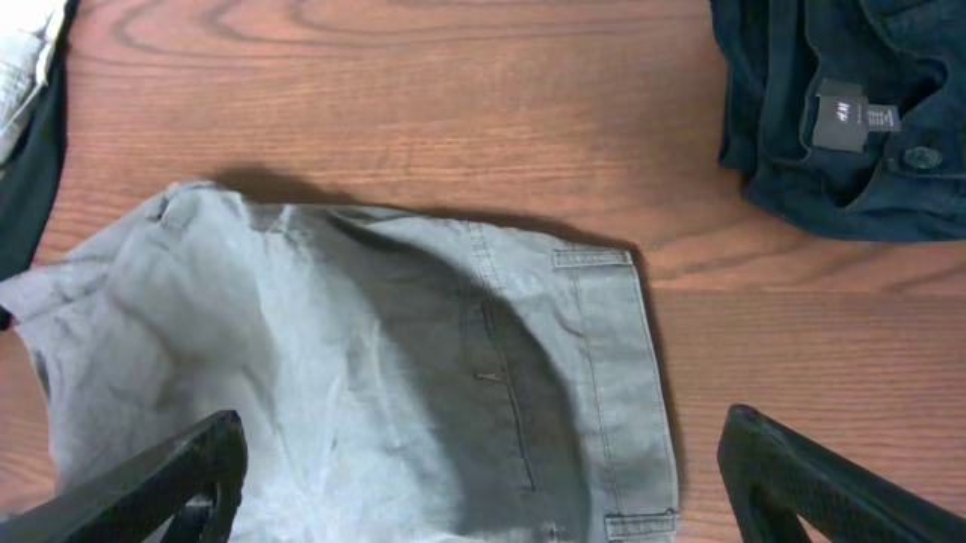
(1) Which side edge, right or left, could the navy garment @ (883, 193) reach with the shorter sideways trip?
1) left 2) right
Solution: 2) right
(2) Which border of the image, right or left, is farther from the navy garment @ (883, 193)?
1) left 2) right
Solution: 1) left
